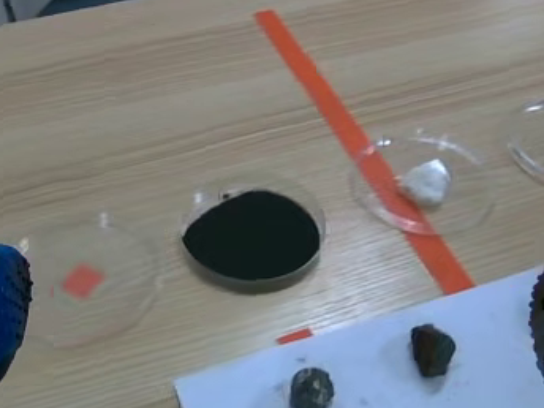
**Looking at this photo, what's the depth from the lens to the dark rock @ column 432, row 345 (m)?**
Somewhere near 0.316m.

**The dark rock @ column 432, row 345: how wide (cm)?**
Probably around 2.1cm.

